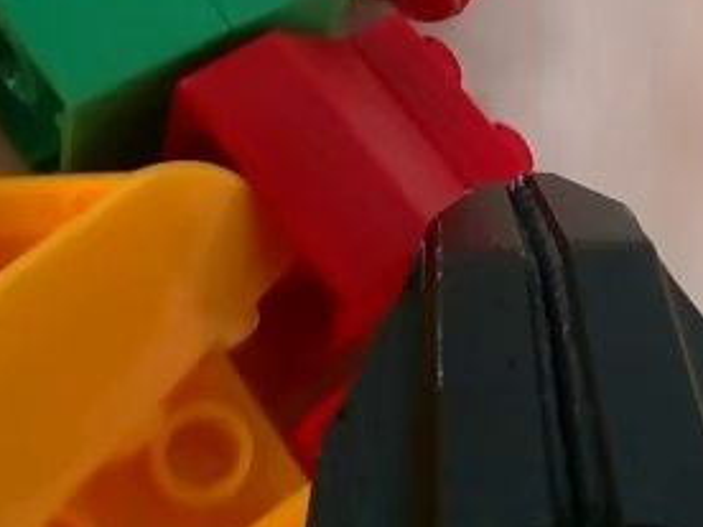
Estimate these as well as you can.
Which is the more faraway one, point (273, 19) or point (100, 283)? Point (273, 19)
From point (100, 283), how far is point (19, 128)? Spell it out. Five centimetres
is point (19, 128) further away than 20 centimetres from cam
Answer yes or no. No
So how far is point (449, 352) from point (227, 344)? Spell it out. Four centimetres
Which is further off, point (26, 467) or point (227, 344)? Point (227, 344)
hey which is further back, point (449, 352) or point (332, 39) Point (332, 39)
Estimate the distance that separates point (332, 39) and point (26, 467). Spell it out. Six centimetres
